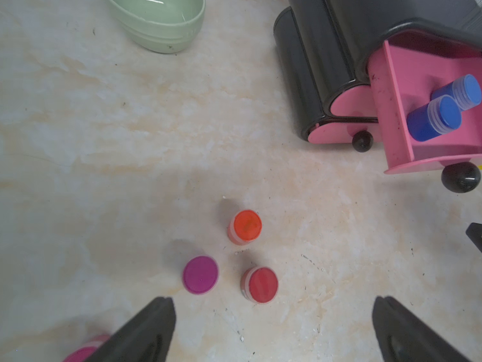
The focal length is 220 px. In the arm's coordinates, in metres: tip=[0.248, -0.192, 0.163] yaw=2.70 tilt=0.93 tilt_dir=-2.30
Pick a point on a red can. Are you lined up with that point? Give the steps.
Red can: pixel (260, 284)
Spot straight below the gripper: (214, 288)
Gap right in the picture ≈ 0.039 m
Gap up in the picture ≈ 0.003 m
Picture right, in the arm's axes = (cos(yaw), sin(yaw)) = (cos(2.70), sin(2.70)) = (-0.904, 0.427)
Picture up, in the arm's axes = (-sin(yaw), cos(yaw)) = (-0.427, -0.904)
Move = gap right × picture right + gap up × picture up = 0.039 × (-0.904, 0.427) + 0.003 × (-0.427, -0.904) = (-0.037, 0.014) m
Goal = tip + move = (0.248, -0.192) + (-0.037, 0.014) = (0.211, -0.178) m
Distance to move = √((-0.037)² + 0.014²) = 0.040 m
Lined up (within 0.02 m)? 0.040 ≥ 0.02, so no
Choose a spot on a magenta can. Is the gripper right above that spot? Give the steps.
Magenta can: pixel (200, 274)
Spot straight below the gripper: (214, 288)
Gap right in the picture ≈ -0.018 m
Gap up in the picture ≈ 0.012 m
Picture right, in the arm's axes = (cos(yaw), sin(yaw)) = (cos(2.70), sin(2.70)) = (-0.904, 0.427)
Picture up, in the arm's axes = (-sin(yaw), cos(yaw)) = (-0.427, -0.904)
Move = gap right × picture right + gap up × picture up = -0.018 × (-0.904, 0.427) + 0.012 × (-0.427, -0.904) = (0.011, -0.019) m
Goal = tip + move = (0.248, -0.192) + (0.011, -0.019) = (0.259, -0.211) m
Distance to move = √(0.011² + (-0.019)²) = 0.022 m
Lined up (within 0.02 m)? 0.022 ≥ 0.02, so no
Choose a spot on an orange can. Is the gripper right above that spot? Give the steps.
Orange can: pixel (245, 226)
Spot straight below the gripper: (214, 288)
Gap right in the picture ≈ 0.022 m
Gap up in the picture ≈ 0.055 m
Picture right, in the arm's axes = (cos(yaw), sin(yaw)) = (cos(2.70), sin(2.70)) = (-0.904, 0.427)
Picture up, in the arm's axes = (-sin(yaw), cos(yaw)) = (-0.427, -0.904)
Move = gap right × picture right + gap up × picture up = 0.022 × (-0.904, 0.427) + 0.055 × (-0.427, -0.904) = (-0.043, -0.040) m
Goal = tip + move = (0.248, -0.192) + (-0.043, -0.040) = (0.205, -0.232) m
Distance to move = √((-0.043)² + (-0.040)²) = 0.059 m
Lined up (within 0.02 m)? 0.059 ≥ 0.02, so no
